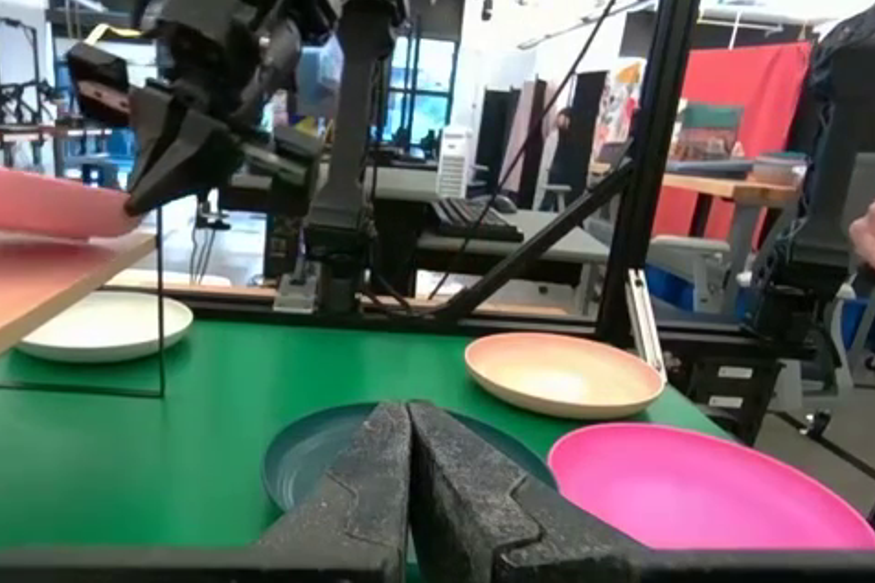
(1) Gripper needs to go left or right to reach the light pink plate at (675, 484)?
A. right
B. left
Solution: A.
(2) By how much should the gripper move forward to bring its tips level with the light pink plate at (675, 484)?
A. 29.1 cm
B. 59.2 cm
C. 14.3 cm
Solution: A.
